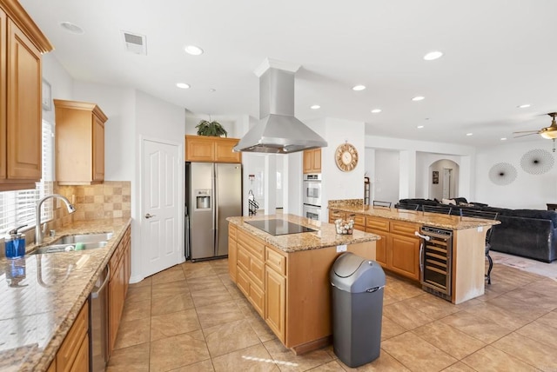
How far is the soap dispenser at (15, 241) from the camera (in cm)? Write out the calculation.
Edge pixels: (16, 226), (14, 258)
Actual size ~ 21.2 cm
Size in the image = sqrt((16 - 14)**2 + (258 - 226)**2) = 32 px
Focal length ~ 260 px
Depth = focal length * actual size / size in the image = 260 * 21.2 / 32 = 172.2 cm
